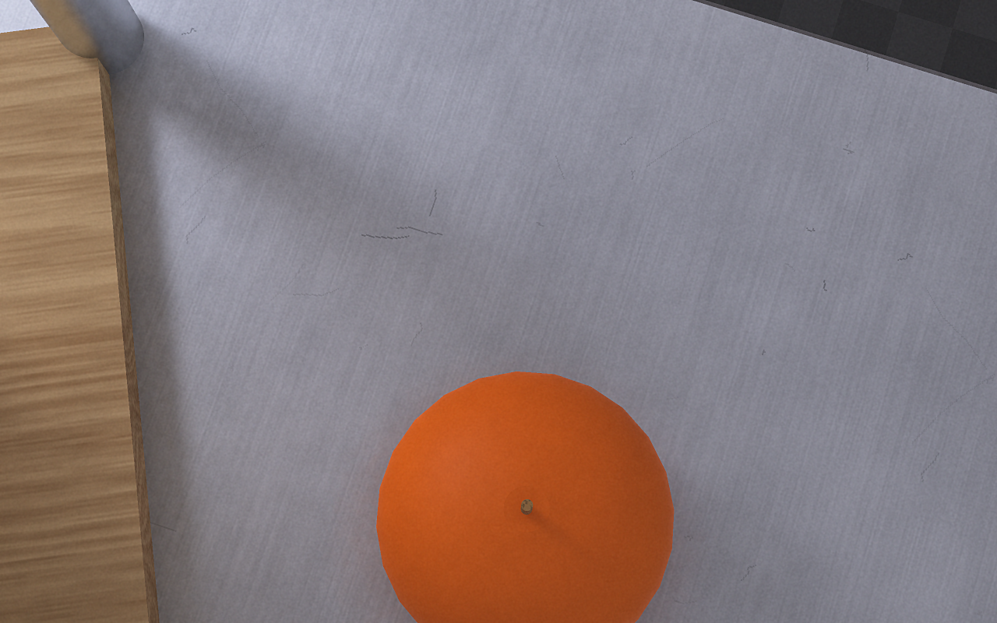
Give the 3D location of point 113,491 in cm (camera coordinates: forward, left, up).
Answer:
(41.3, 9.6, -4.5)

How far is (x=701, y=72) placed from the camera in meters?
0.447

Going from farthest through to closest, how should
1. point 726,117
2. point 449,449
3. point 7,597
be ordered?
point 726,117, point 7,597, point 449,449

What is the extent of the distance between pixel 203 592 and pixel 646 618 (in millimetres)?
112

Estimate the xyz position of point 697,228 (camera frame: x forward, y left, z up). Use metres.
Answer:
(0.439, -0.053, 0.022)

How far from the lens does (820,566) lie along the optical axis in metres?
0.421

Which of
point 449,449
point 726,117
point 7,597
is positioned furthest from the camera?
point 726,117

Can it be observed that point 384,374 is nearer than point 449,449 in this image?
No

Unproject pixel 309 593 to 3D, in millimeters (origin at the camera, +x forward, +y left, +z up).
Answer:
(420, 48, -72)

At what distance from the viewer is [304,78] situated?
0.447m

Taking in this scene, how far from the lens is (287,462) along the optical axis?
0.427 metres

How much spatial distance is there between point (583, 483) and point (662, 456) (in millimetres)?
68

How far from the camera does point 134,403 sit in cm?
42.4

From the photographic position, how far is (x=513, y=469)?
36.3 centimetres

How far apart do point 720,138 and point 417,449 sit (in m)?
0.129

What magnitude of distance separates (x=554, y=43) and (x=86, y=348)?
14.8cm

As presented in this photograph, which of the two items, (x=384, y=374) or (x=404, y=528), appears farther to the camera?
(x=384, y=374)

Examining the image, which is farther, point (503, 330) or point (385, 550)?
point (503, 330)

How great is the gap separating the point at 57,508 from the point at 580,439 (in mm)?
137

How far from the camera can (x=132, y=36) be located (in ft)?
1.438

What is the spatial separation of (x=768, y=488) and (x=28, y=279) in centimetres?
19.7

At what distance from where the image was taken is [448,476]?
0.366 m

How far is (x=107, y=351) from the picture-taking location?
16.53 inches
